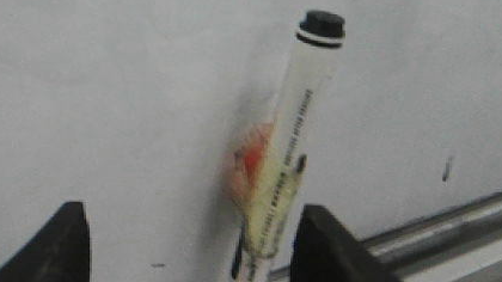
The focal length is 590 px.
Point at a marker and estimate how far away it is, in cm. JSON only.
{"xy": [319, 35], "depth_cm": 18.6}
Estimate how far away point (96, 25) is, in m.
0.17
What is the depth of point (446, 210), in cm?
31.6
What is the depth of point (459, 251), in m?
0.35
